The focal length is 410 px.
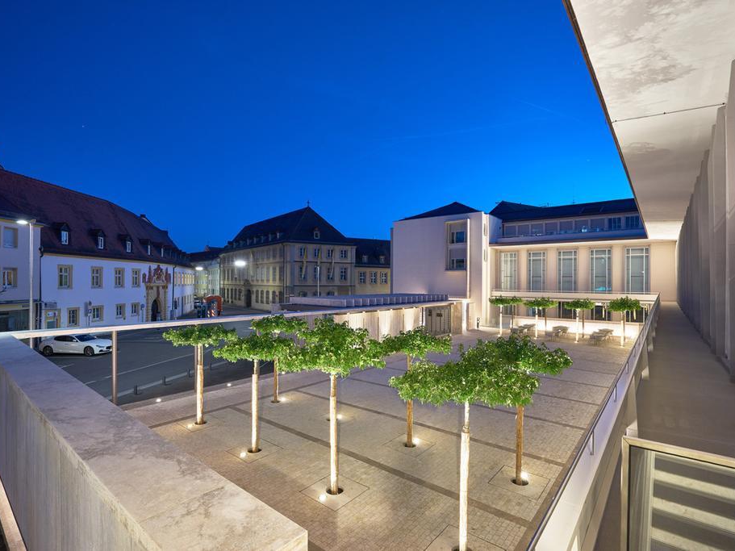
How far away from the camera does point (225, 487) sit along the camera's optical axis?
6.20 feet

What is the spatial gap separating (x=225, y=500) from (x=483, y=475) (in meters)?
6.02

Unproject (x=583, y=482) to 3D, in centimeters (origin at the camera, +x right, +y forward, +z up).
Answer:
(122, 234, -117)

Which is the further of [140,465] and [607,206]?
[607,206]

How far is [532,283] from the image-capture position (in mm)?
38609

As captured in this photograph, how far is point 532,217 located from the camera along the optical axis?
45056mm

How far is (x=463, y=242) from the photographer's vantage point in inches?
1448

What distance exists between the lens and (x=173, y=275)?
50.4m

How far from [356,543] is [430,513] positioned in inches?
45.6

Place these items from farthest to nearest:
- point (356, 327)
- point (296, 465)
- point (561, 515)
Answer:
point (356, 327) → point (296, 465) → point (561, 515)

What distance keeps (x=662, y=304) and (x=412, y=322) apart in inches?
1012

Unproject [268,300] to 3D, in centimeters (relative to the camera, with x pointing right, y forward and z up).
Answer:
(-1547, 6433, -391)

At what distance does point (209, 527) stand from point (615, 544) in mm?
3949

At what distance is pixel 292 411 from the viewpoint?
9.81 metres

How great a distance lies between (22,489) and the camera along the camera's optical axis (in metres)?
3.86

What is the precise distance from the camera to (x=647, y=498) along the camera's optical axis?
2648 mm

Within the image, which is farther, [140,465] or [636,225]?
[636,225]

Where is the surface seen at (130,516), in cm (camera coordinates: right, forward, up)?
(-94, 163, -96)

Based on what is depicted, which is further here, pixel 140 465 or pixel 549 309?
pixel 549 309

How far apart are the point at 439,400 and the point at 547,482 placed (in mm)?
2727

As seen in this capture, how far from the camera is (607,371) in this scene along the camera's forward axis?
1623 centimetres

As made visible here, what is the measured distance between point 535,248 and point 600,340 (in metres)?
15.5

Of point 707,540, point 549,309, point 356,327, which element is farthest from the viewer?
point 549,309
